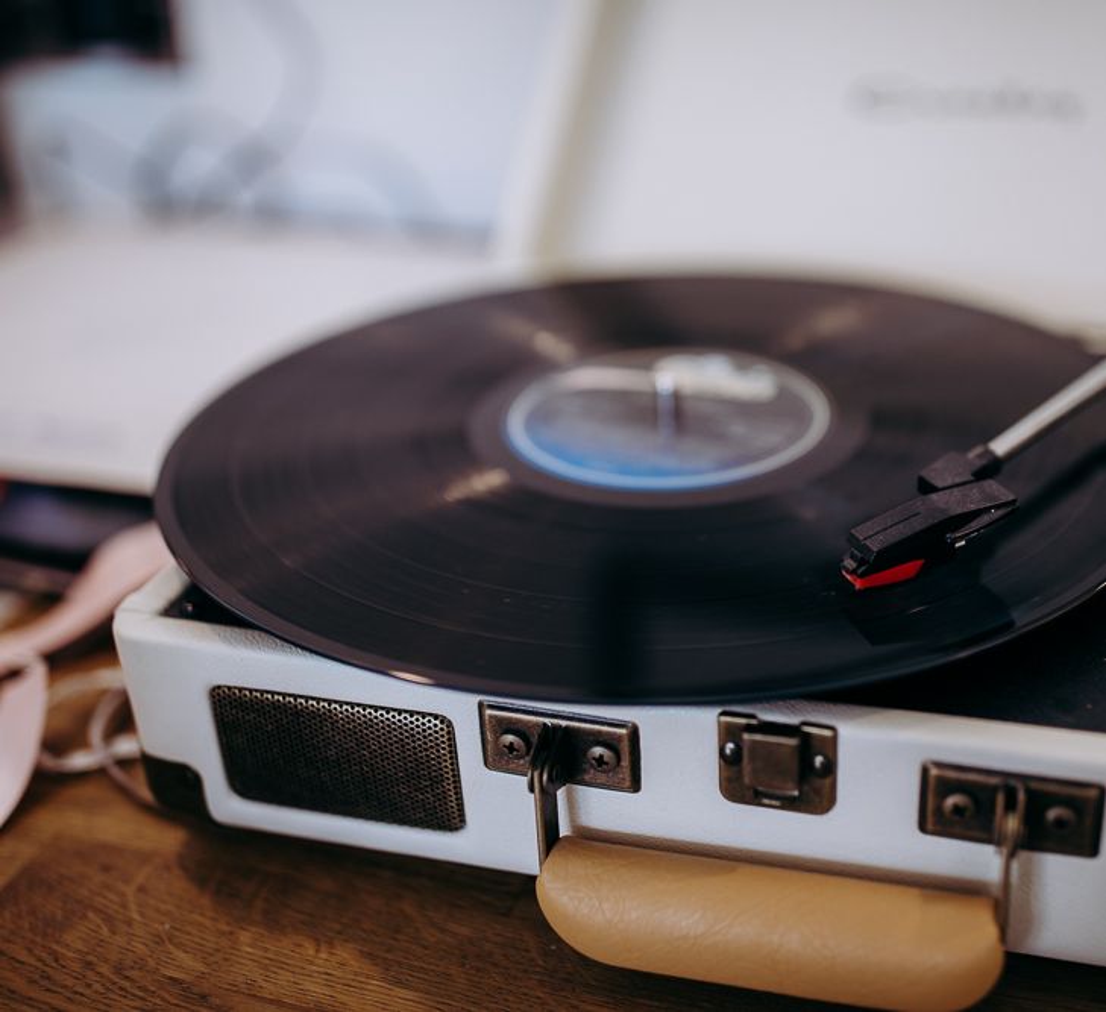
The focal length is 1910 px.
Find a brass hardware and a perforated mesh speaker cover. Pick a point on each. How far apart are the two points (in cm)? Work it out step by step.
Brass hardware: at (989, 800), depth ≈ 47.2 cm
Perforated mesh speaker cover: at (339, 756), depth ≈ 52.4 cm
Gap across the image ≈ 16.6 cm
Depth gap = 52.4 − 47.2 = 5.2 cm
Distance = √(gap across the image² + depth gap²) = √(16.6² + 5.2²) = 17.4 cm
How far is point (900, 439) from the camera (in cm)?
59.4
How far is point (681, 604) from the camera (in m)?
0.51
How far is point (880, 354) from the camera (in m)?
0.66
